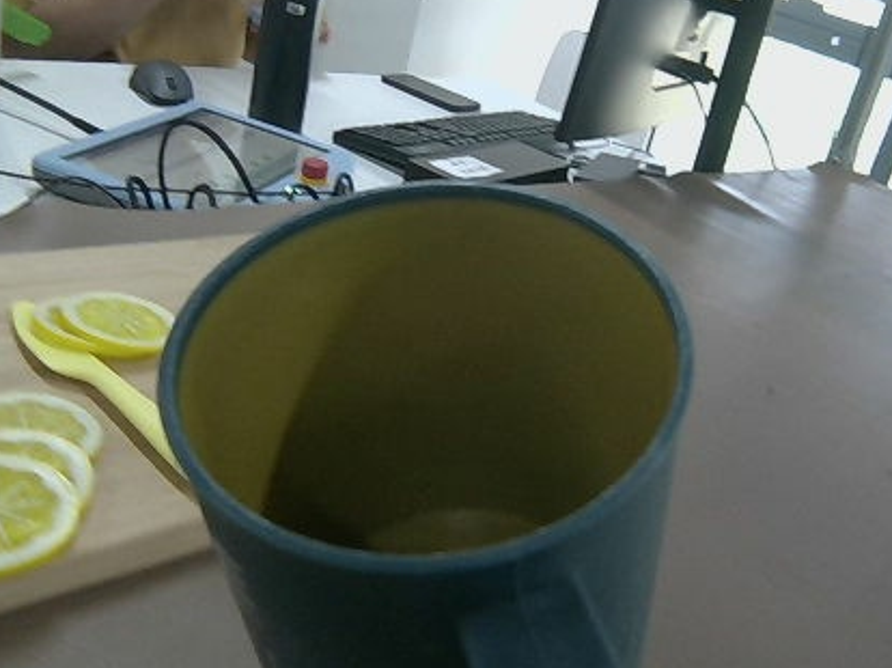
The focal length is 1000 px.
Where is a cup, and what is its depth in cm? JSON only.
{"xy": [436, 561], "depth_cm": 11.5}
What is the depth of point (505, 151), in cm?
134.9
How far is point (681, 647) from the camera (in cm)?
40.7
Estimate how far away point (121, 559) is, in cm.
36.4
